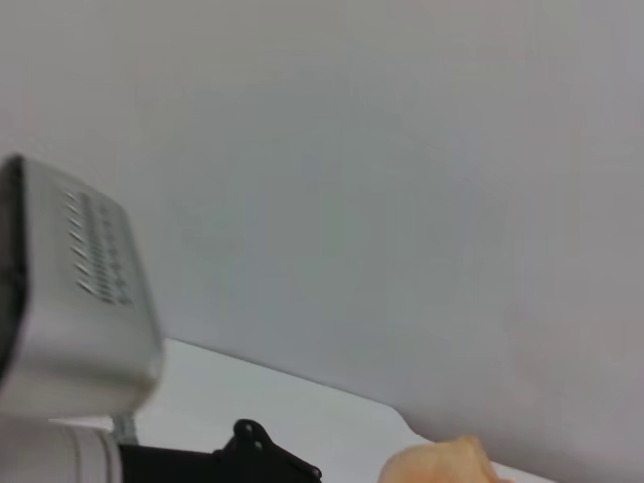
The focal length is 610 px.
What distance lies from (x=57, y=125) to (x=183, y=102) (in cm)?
19.7

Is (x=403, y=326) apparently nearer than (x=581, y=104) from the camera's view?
No

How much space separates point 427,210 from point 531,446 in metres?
0.237

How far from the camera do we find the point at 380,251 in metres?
0.517

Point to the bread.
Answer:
[443, 466]

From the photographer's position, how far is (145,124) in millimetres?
591

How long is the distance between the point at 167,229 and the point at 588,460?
462 mm

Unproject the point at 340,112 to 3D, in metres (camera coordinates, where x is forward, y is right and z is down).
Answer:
(0.466, 0.009, -0.100)

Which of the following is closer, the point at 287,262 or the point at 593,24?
the point at 593,24

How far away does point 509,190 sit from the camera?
0.422m

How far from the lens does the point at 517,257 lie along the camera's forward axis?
0.446 meters

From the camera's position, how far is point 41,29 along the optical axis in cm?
59.5

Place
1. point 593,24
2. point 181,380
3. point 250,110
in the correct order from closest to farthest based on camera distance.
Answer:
1. point 593,24
2. point 250,110
3. point 181,380

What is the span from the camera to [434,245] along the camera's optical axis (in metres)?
0.483

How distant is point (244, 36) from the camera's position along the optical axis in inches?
18.70

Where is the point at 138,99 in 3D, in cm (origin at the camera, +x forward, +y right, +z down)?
(57.7, -17.9, -13.5)

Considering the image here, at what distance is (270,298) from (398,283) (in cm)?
16.6

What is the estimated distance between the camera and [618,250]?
399mm
